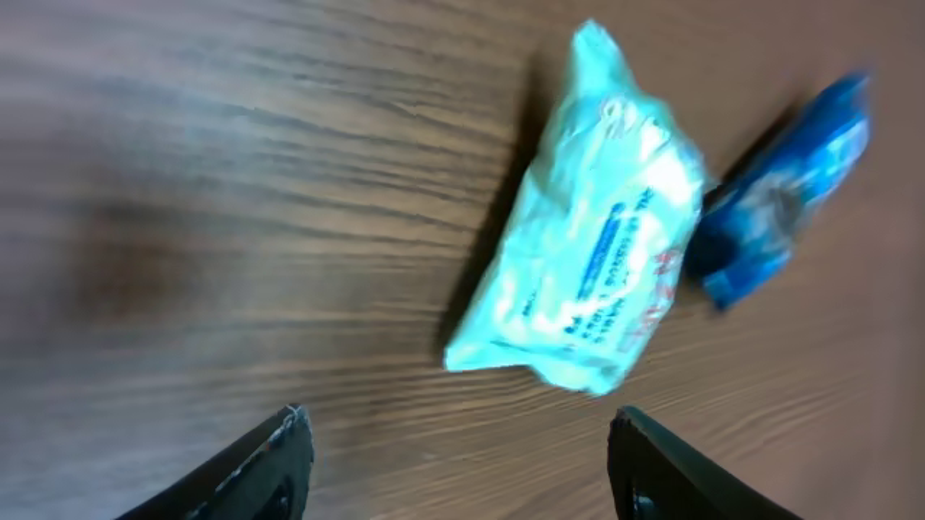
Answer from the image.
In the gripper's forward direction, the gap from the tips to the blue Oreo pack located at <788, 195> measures 17 cm.
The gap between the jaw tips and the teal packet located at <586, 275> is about 9 cm.
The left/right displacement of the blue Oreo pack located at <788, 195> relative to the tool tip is 18 cm right.
